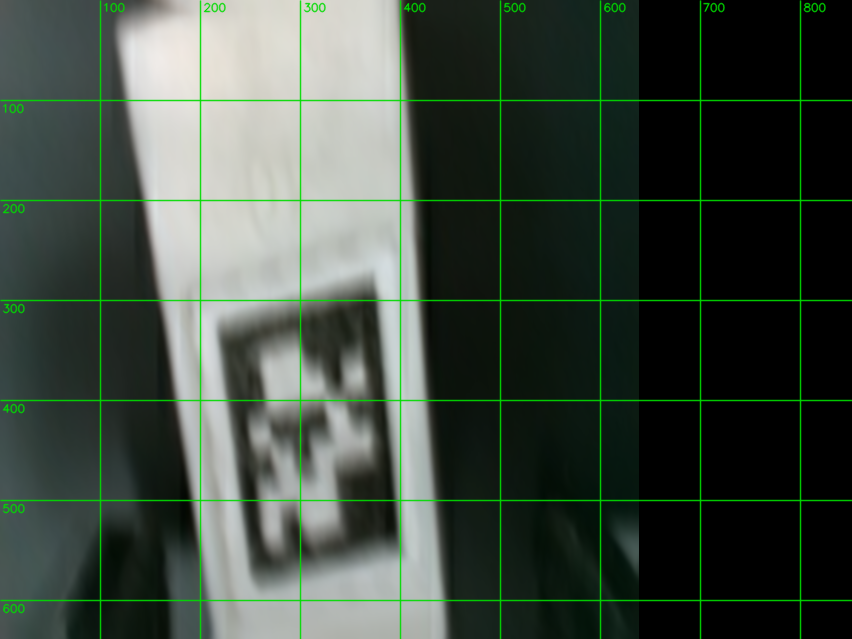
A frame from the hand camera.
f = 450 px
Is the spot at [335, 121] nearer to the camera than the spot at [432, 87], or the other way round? The spot at [335, 121] is closest.
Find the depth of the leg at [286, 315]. Maybe 5.4cm.
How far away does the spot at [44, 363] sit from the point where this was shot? The spot at [44, 363] sits about 8.8cm away.
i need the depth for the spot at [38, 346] The spot at [38, 346] sits about 8.8cm away.
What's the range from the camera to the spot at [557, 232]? Roughly 8.0cm.
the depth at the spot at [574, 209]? It's roughly 8.0cm from the lens.
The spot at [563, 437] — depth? I'd say 8.6cm.
